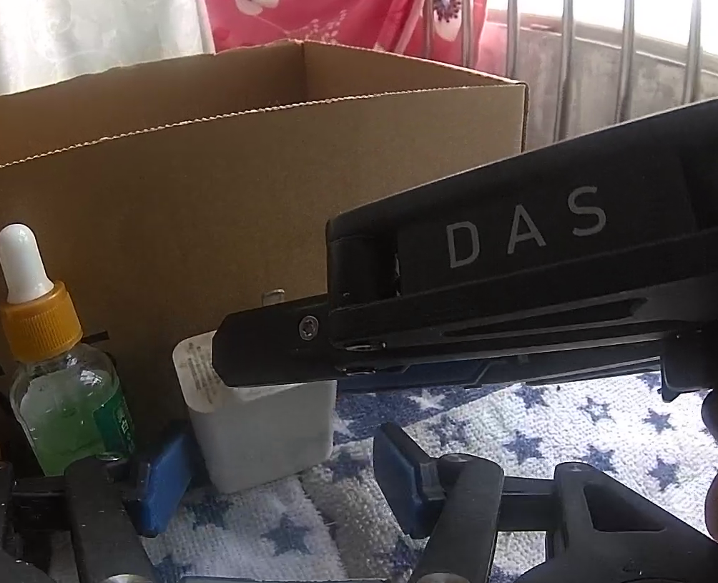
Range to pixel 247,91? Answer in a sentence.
It's about 0.322 meters away.
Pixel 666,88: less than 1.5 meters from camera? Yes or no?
Yes
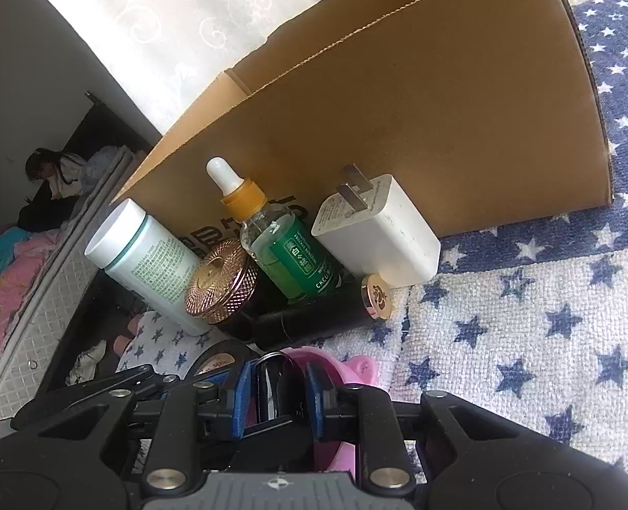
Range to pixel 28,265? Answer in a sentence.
It's about 1.659 meters away.
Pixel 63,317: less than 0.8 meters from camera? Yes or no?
No
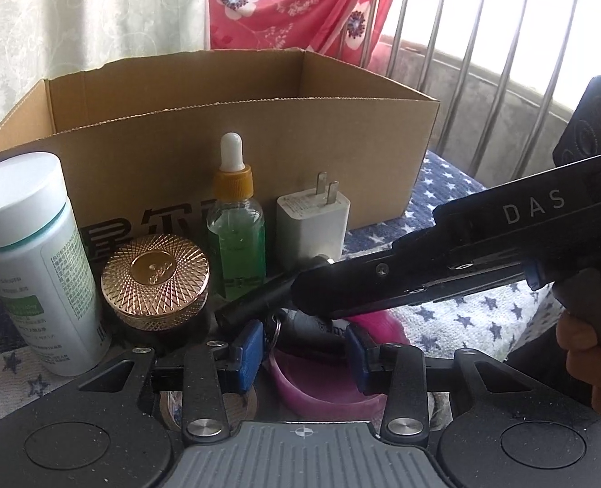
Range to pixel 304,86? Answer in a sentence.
It's about 0.369 meters away.
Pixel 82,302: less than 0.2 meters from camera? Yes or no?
Yes
